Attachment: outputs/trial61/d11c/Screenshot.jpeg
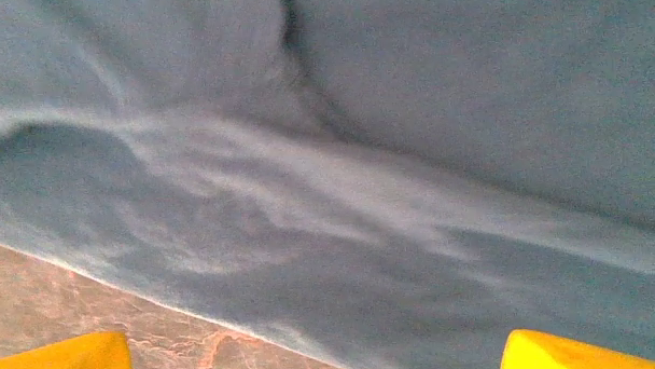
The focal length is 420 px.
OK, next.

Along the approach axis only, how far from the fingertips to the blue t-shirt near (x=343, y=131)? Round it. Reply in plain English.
Measured along the approach axis, the fingertips are short of the blue t-shirt near (x=343, y=131) by 0.08 m.
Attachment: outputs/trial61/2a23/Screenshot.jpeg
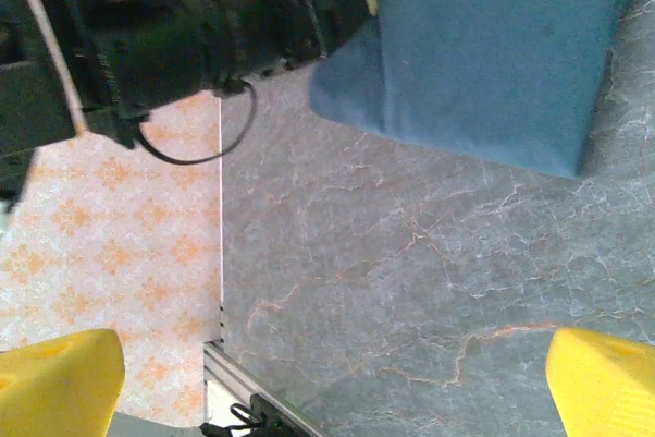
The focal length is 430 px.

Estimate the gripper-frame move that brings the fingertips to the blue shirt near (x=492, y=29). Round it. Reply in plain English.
Relative to the gripper's fingertips, the blue shirt near (x=492, y=29) is positioned 0.10 m to the right, 0.05 m up and 0.22 m forward.
